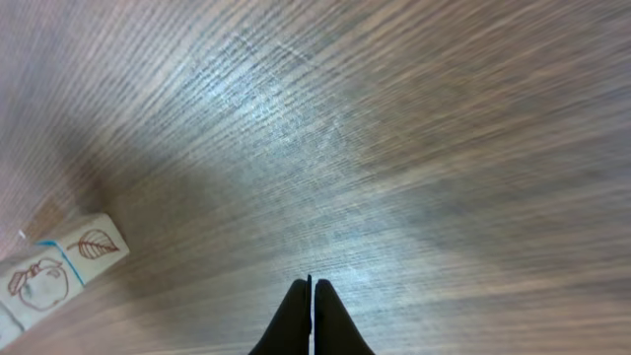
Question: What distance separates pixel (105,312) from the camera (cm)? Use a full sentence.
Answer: The estimated depth of pixel (105,312) from the camera is 25.9 centimeters.

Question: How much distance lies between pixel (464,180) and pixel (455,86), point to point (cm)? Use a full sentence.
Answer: The estimated distance from pixel (455,86) to pixel (464,180) is 2.9 centimeters.

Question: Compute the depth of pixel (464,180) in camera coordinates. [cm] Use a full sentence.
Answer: Seen from the camera, pixel (464,180) lies at a depth of 9.8 centimeters.

